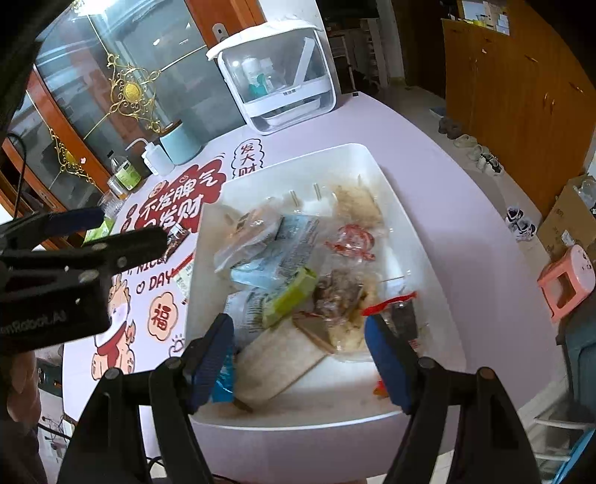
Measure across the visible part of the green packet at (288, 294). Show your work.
Actual span: about 6.5 cm
Edges: (262, 317), (315, 273)
Apparent span = sqrt((315 - 262)^2 + (317 - 273)^2) = 69 px
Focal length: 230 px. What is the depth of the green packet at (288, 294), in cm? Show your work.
Depth = focal length * actual span / apparent span = 230 * 6.5 / 69 = 21.7 cm
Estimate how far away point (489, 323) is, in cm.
19.4
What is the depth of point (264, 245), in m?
0.269
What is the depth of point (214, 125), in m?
0.682
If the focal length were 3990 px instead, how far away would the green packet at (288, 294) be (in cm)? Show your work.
Depth = focal length * actual span / apparent span = 3990 * 6.5 / 69 = 375.9 cm
